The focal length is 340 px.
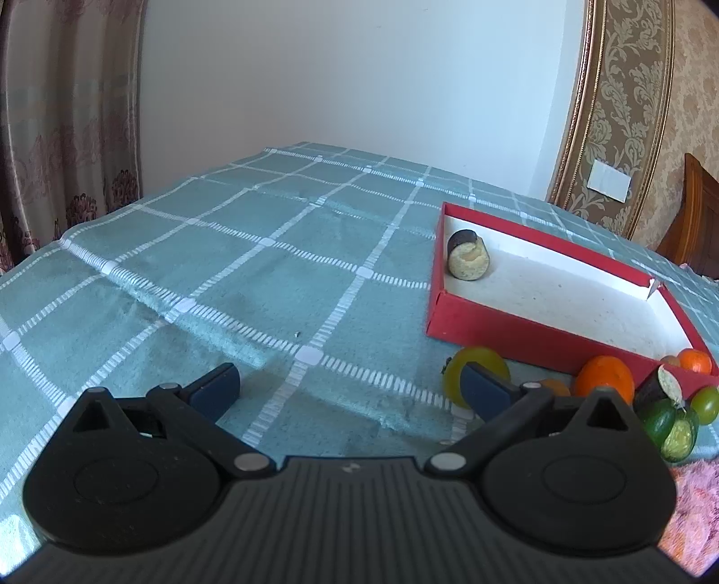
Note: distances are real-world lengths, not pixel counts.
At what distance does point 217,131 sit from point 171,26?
0.38 meters

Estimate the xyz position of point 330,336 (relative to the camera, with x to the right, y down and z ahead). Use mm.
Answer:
(-12, 31, 198)

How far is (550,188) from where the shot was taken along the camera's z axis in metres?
0.77

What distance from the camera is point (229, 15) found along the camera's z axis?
638mm

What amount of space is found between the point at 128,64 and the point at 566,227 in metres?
1.16

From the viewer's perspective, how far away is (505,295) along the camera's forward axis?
0.853ft

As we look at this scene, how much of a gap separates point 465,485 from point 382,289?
19.9cm

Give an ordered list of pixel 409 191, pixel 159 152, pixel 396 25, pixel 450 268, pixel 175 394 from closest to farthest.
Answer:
pixel 175 394
pixel 450 268
pixel 409 191
pixel 396 25
pixel 159 152

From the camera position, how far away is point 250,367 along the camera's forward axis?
16.7cm

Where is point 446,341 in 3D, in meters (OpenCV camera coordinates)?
(0.062, 0.036, 0.207)

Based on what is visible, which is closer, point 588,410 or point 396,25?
point 588,410

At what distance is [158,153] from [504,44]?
3.407 feet

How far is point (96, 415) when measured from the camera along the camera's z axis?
71 millimetres

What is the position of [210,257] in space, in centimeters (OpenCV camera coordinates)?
(-11.1, -2.2, 25.0)

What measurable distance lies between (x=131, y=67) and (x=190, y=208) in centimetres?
78.2

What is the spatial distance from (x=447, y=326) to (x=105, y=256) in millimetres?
269

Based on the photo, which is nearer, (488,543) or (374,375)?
(488,543)

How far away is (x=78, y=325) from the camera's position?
0.16m

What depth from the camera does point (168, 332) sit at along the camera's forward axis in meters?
0.18

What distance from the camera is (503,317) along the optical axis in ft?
0.59

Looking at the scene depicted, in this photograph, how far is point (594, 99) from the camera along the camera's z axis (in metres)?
0.62

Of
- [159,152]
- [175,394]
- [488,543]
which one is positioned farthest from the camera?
[159,152]
